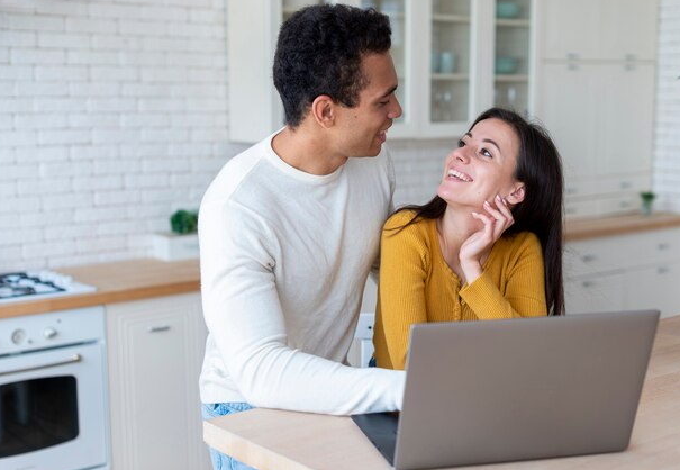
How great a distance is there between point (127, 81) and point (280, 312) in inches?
91.3

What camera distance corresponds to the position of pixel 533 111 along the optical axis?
5172 millimetres

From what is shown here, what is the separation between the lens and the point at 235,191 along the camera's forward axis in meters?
2.19

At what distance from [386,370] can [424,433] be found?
297mm

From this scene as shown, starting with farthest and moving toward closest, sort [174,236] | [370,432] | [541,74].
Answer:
[541,74]
[174,236]
[370,432]

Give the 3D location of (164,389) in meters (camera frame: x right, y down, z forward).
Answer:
(-0.66, 0.58, 3.76)

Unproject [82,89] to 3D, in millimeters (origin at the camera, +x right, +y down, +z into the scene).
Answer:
(-1027, -581, 4007)

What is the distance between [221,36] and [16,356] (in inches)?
68.1

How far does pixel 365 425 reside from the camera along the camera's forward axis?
1864mm

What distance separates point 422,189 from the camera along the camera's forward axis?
512cm

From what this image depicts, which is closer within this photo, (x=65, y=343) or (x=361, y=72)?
(x=361, y=72)

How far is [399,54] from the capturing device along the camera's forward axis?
4.67m

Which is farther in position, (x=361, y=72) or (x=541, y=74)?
(x=541, y=74)

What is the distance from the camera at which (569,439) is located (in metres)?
1.74

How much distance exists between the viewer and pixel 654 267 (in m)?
5.48

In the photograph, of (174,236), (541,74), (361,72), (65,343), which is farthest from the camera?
(541,74)

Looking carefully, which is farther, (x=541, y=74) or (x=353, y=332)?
(x=541, y=74)

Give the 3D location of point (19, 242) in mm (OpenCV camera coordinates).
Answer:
(-1252, 29, 3926)

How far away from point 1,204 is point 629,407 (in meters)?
2.80

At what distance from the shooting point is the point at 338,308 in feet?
7.80

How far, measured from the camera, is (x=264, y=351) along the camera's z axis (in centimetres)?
199

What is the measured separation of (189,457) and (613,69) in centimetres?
324

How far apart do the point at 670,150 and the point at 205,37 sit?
2969 millimetres
